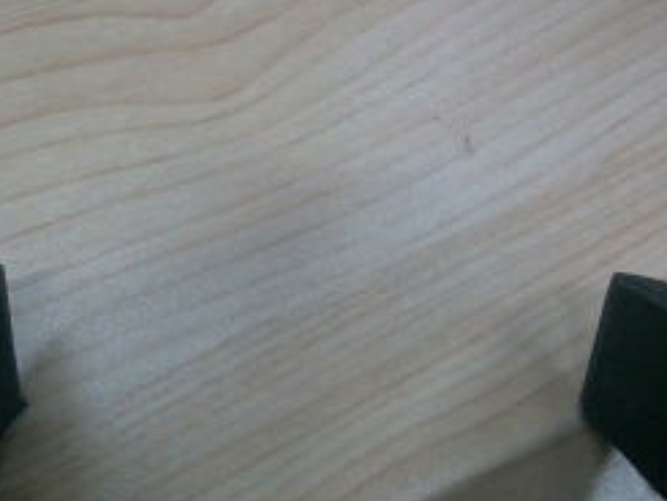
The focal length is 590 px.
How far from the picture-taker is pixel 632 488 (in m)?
0.097

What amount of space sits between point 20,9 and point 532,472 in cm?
13.8

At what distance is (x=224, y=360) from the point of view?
0.097 meters

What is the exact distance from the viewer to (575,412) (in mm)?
102

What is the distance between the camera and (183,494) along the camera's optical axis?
3.40 inches

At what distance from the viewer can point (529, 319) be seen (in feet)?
0.356

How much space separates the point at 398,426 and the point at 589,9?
10.8 centimetres

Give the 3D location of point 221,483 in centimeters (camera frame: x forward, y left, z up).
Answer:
(8.8, 1.7, -3.6)

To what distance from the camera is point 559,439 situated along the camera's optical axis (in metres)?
0.099

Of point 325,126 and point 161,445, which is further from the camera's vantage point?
point 325,126

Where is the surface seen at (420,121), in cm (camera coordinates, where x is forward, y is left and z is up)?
(12.5, -1.7, 2.6)

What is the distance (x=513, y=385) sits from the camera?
10.2cm

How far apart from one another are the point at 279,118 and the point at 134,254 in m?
0.041

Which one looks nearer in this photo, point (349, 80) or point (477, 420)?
point (477, 420)

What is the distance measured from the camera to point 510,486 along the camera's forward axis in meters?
0.095

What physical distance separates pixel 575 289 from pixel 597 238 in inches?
0.49

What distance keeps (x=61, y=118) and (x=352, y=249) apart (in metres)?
0.064

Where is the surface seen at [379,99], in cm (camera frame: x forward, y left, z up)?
(12.7, -0.9, 3.1)

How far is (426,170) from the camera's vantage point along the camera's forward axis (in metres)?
0.120

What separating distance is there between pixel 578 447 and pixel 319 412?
41mm

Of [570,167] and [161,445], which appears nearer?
[161,445]
